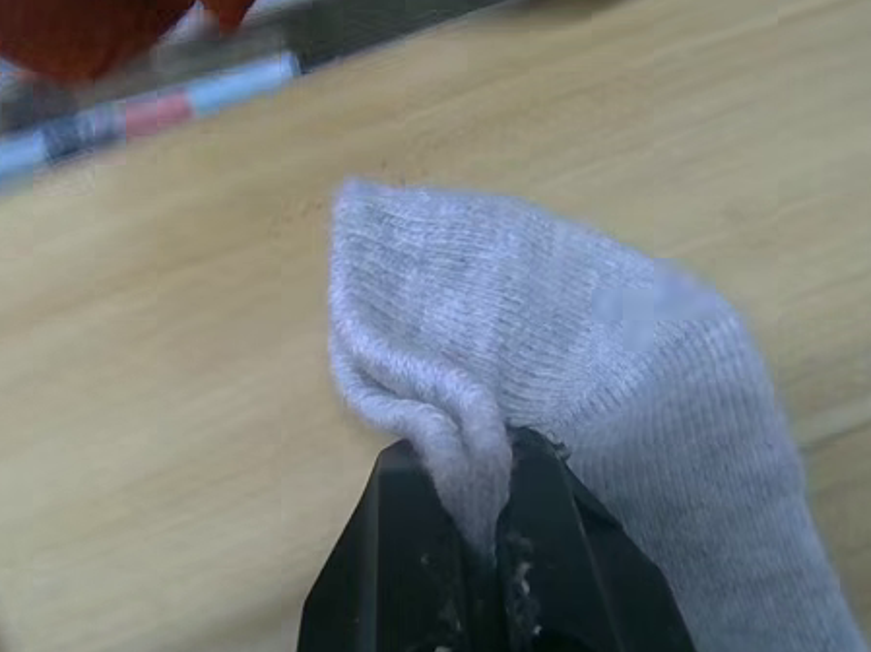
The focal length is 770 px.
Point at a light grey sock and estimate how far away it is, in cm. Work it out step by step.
Location: (485, 315)
Opposite edges: (335, 220), (850, 614)
Size in pixels = sqrt((850 - 335)**2 + (614 - 220)**2) = 648 px
Actual size ~ 8.4 cm
Depth = focal length * actual size / size in pixels = 770 * 8.4 / 648 = 10.0 cm
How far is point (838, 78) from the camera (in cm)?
14.2
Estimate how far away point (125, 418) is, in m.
0.13
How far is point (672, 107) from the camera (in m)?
0.14
